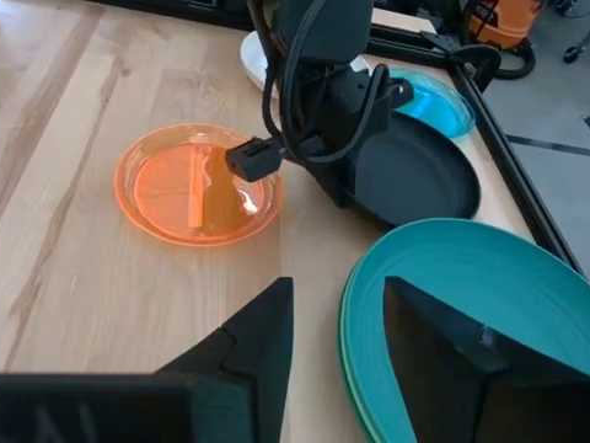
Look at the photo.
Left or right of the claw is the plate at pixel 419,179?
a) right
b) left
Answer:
a
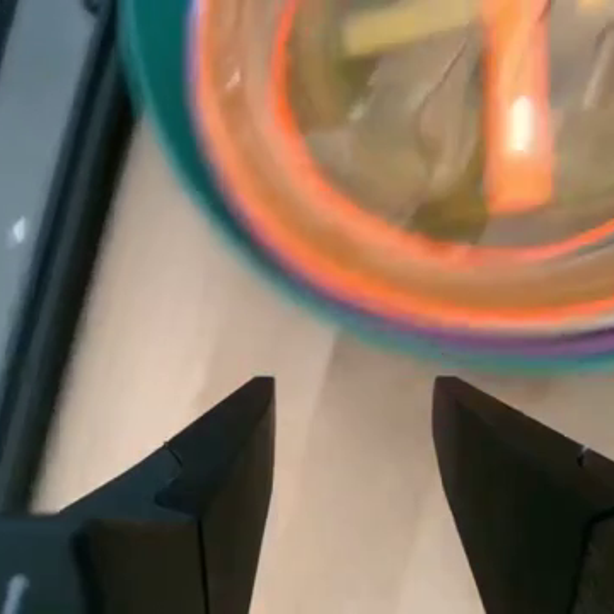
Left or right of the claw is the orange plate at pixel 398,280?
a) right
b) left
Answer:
a
